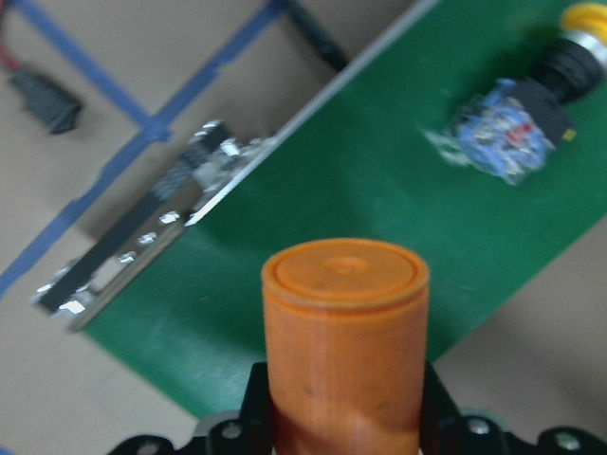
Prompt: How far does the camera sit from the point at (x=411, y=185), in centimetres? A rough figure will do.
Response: 21 cm or so.

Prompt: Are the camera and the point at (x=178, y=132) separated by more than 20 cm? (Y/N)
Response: Y

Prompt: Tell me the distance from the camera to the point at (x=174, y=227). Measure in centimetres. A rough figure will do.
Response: Its depth is about 21 cm.

